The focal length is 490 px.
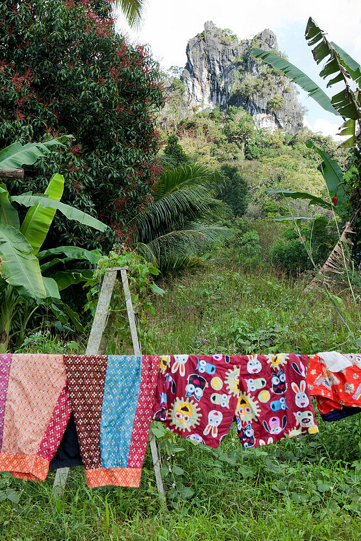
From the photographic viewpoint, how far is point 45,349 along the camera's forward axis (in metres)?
5.38

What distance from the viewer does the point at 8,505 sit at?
3.30m

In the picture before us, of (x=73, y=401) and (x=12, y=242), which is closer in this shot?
(x=73, y=401)

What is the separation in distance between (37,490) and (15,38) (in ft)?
22.0

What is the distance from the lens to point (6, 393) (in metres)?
2.96

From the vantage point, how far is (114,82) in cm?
795

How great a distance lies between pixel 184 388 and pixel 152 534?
2.69ft

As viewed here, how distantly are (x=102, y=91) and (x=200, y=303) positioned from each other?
12.4 ft

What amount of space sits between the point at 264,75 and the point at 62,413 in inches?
2369

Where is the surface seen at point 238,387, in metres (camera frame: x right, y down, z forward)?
(0.37, 0.75, 3.18)

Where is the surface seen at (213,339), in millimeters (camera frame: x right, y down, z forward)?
(394, 807, 5789)

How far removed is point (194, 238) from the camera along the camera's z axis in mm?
10757

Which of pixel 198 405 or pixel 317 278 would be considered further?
pixel 317 278

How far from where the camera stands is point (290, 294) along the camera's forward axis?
7316mm

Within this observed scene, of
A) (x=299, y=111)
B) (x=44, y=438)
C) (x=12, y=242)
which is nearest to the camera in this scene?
(x=44, y=438)

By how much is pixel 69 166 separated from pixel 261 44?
61336 millimetres

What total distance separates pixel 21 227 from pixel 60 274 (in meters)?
1.08

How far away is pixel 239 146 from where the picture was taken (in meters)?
36.3

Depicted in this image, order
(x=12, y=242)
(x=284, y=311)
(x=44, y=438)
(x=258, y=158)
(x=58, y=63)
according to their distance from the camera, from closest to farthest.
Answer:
(x=44, y=438) → (x=12, y=242) → (x=284, y=311) → (x=58, y=63) → (x=258, y=158)

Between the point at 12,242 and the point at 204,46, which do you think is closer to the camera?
the point at 12,242

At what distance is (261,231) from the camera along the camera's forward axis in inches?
702

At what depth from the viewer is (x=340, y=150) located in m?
38.7

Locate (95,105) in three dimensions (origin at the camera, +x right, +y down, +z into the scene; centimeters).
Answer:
(-138, -267, 770)
